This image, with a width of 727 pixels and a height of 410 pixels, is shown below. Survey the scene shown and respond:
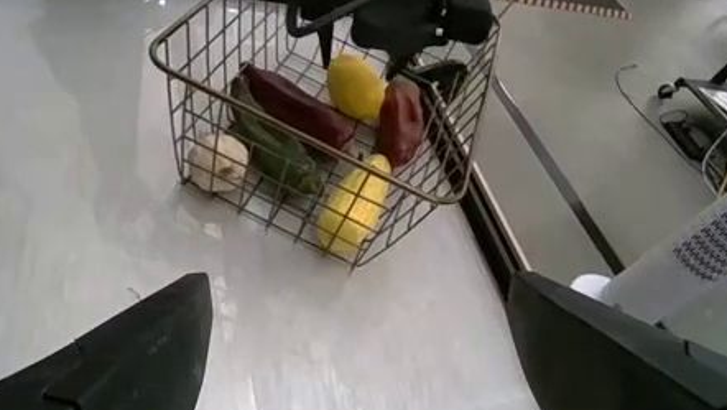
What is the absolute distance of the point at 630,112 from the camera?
2743 mm

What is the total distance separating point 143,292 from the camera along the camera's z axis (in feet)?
1.166

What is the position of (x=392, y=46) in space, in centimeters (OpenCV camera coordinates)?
(2.1, -11.9, 40.9)

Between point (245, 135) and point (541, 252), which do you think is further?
point (541, 252)

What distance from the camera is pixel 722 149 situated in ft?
8.774

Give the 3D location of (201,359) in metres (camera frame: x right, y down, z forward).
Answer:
(-0.030, 0.029, 0.097)

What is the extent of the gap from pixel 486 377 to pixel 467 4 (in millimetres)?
287

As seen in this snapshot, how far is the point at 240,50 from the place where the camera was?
22.36 inches

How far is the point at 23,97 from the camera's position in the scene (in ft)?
1.386

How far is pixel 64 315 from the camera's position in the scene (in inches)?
12.80

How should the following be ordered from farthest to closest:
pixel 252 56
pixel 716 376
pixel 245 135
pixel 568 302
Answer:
1. pixel 252 56
2. pixel 245 135
3. pixel 568 302
4. pixel 716 376

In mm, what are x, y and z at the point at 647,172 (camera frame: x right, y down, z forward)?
(1210, -141, 2431)

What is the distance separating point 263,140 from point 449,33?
0.557ft

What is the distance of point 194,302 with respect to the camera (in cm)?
9.2

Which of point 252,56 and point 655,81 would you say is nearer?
point 252,56

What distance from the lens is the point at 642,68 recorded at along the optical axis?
3.147 metres

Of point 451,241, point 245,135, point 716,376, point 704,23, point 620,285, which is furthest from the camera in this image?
point 704,23

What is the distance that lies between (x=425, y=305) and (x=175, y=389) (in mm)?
366

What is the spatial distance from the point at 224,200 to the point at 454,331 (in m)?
0.212

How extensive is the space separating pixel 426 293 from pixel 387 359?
2.93 inches

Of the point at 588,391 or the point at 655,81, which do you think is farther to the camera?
the point at 655,81

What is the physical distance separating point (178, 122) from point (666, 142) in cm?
272.4

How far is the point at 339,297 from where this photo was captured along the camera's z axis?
0.413 m
